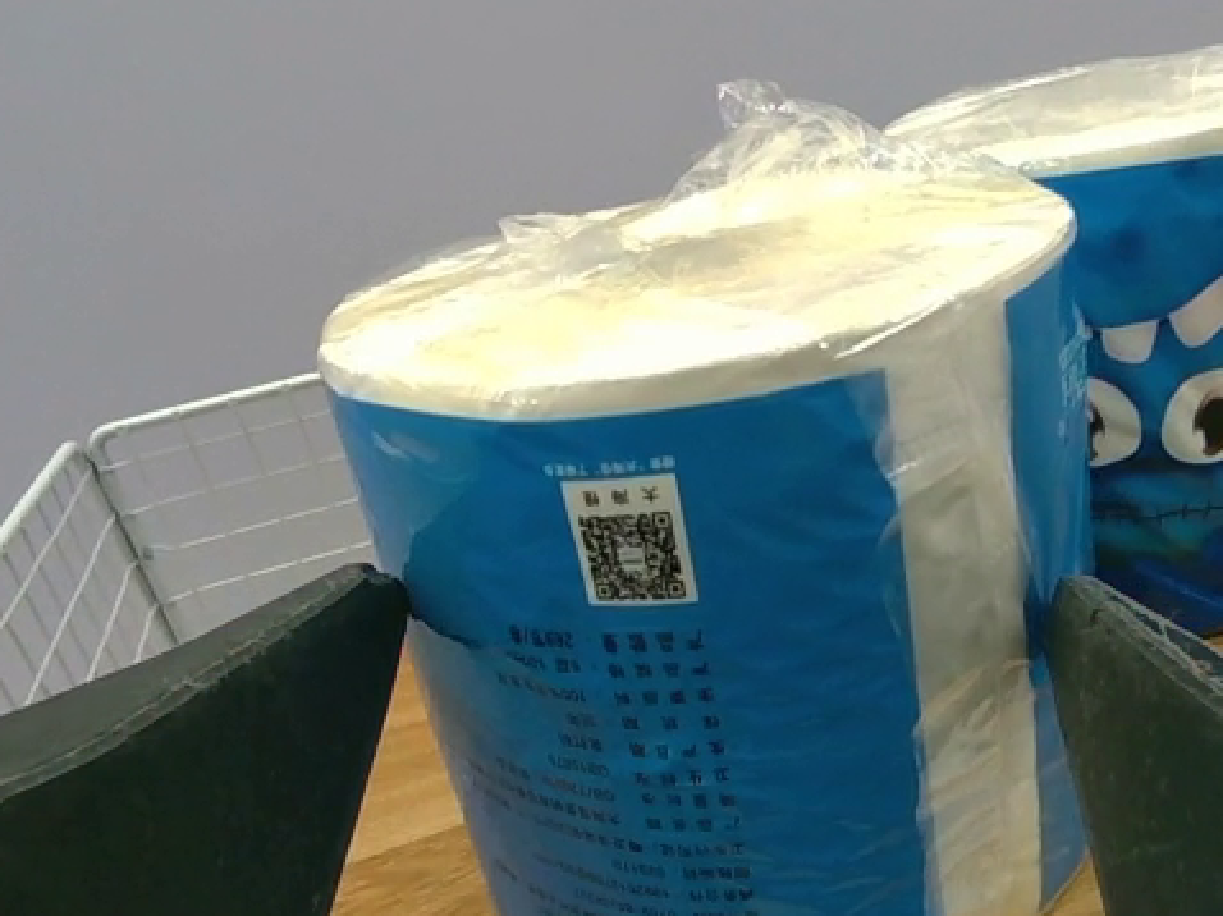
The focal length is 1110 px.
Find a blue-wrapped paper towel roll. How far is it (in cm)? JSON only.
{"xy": [712, 405], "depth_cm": 11.0}
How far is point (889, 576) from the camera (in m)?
0.122
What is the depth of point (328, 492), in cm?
28.9
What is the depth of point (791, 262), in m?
0.129
